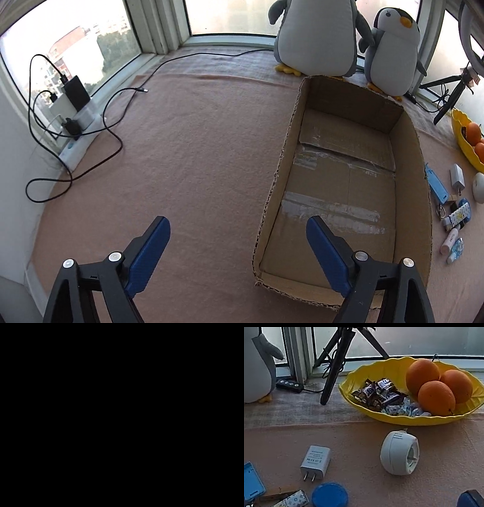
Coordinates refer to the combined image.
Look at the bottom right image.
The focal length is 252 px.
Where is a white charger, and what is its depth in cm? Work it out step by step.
Position in the image: (315, 462)
Opposite edges: (309, 480), (321, 446)
Span in pixels = √((321 − 309)² + (480 − 446)²) = 36 px
Actual span ≈ 5.5 cm
Distance = focal length × actual span ÷ span in pixels = 252 × 5.5 ÷ 36 = 38.5 cm
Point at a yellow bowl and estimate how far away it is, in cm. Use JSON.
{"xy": [475, 400], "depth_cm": 47.3}
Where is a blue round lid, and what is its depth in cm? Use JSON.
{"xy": [329, 498], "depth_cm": 33.0}
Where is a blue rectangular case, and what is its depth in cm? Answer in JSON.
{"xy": [248, 480], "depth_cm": 35.7}
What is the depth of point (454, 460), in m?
0.39
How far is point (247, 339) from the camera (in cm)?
45.3
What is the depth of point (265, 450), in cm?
42.0
